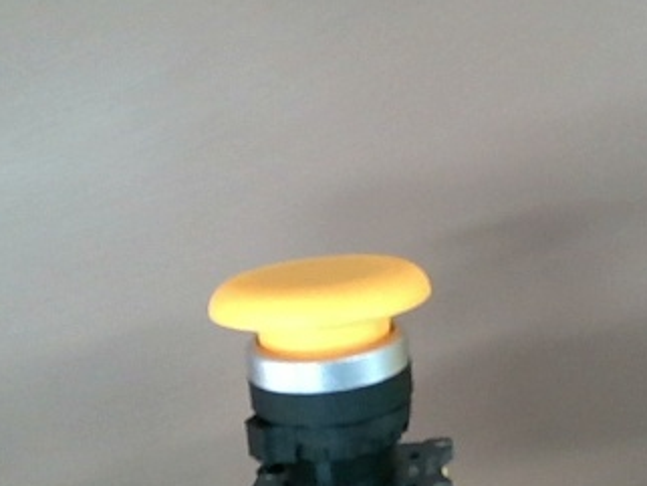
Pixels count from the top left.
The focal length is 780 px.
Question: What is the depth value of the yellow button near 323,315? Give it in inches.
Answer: about 5.0 in

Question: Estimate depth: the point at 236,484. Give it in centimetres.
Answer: about 27.0 cm

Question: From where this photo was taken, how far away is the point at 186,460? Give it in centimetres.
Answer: about 27.0 cm

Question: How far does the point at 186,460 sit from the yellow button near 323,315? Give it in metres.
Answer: about 0.164 m

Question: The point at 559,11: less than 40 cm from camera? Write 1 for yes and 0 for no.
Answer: 1

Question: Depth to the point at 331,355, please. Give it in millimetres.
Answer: about 130 mm

